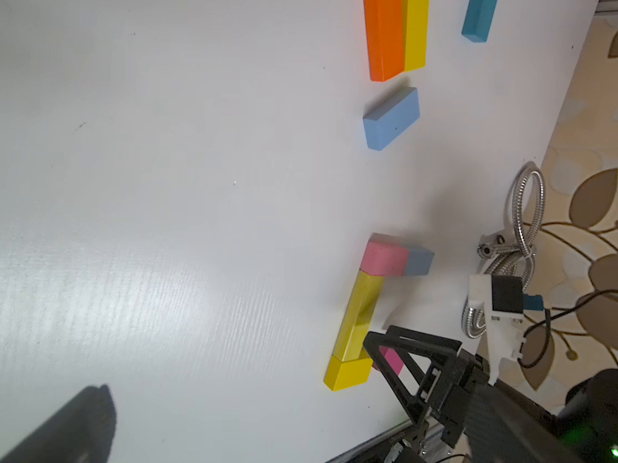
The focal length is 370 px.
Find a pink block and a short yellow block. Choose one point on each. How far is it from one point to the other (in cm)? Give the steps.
Pink block: at (386, 257), depth ≈ 37.1 cm
Short yellow block: at (367, 287), depth ≈ 36.7 cm
Offset in the image plane ≈ 3.3 cm
Depth offset = 37.1 − 36.7 = 0.4 cm
Straight-line distance = √(offset in the image plane² + depth offset²) = √(3.3² + 0.4²) = 3.3 cm
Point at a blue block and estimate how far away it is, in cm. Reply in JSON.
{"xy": [397, 113], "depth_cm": 32.1}
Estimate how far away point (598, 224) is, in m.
0.647
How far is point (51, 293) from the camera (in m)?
0.194
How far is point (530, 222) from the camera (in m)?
0.639
